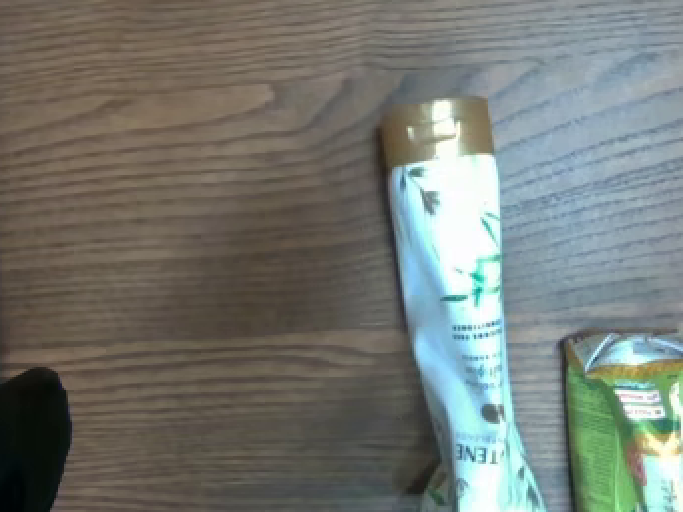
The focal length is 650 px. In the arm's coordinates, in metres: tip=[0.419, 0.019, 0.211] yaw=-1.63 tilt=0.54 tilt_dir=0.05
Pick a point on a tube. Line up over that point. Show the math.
Tube: pixel (482, 497)
Spot straight below the gripper: (418, 295)
Gap right in the picture: about 0.026 m
Gap up in the picture: about -0.076 m
Picture right, in the arm's axes = (cos(yaw), sin(yaw)) = (cos(-1.63), sin(-1.63)) = (-0.059, -0.998)
Picture up, in the arm's axes = (-sin(yaw), cos(yaw)) = (0.998, -0.059)
Move = gap right * picture right + gap up * picture up = 0.026 * (-0.059, -0.998) + (-0.076) * (0.998, -0.059) = (-0.077, -0.021) m
Goal = tip + move = (0.419, 0.019) + (-0.077, -0.021) = (0.342, -0.002) m
Distance to move = sqrt((-0.077)^2 + (-0.021)^2) = 0.080 m
Lined up already (within 0.02 m)? 0.080 >= 0.02, so no
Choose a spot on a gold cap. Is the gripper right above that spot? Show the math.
Gold cap: pixel (439, 128)
Spot straight below the gripper: (418, 295)
Gap right in the picture: about 0.008 m
Gap up in the picture: about 0.069 m
Picture right, in the arm's axes = (cos(yaw), sin(yaw)) = (cos(-1.63), sin(-1.63)) = (-0.059, -0.998)
Picture up, in the arm's axes = (-sin(yaw), cos(yaw)) = (0.998, -0.059)
Move = gap right * picture right + gap up * picture up = 0.008 * (-0.059, -0.998) + 0.069 * (0.998, -0.059) = (0.068, -0.012) m
Goal = tip + move = (0.419, 0.019) + (0.068, -0.012) = (0.487, 0.007) m
Distance to move = sqrt(0.068^2 + (-0.012)^2) = 0.069 m
Lined up (within 0.02 m)? 0.069 >= 0.02, so no
